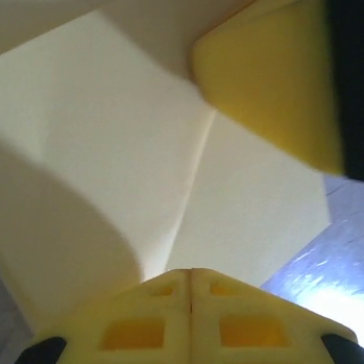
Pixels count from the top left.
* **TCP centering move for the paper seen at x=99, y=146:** left by 20 mm / up by 32 mm
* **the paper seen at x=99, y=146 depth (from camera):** 89 mm
